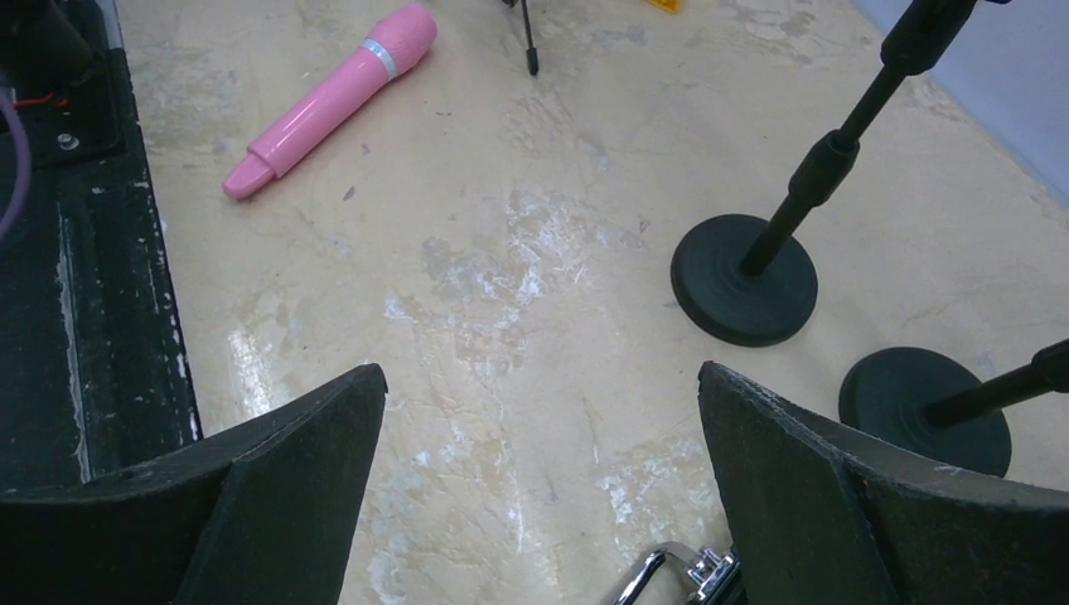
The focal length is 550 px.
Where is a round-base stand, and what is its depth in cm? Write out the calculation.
Position in the image: (751, 309)
Edges: (681, 242), (806, 319)
Apparent span = sqrt((806 - 681)^2 + (319 - 242)^2) = 147 px
Actual span ≈ 10.6 cm
Depth = focal length * actual span / apparent span = 550 * 10.6 / 147 = 39.7 cm
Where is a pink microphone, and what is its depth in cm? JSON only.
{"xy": [395, 47], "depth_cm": 46.7}
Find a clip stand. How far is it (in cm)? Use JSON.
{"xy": [914, 400], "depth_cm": 36.9}
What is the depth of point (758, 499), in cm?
10.7
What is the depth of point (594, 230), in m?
0.437
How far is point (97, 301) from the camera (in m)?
0.383
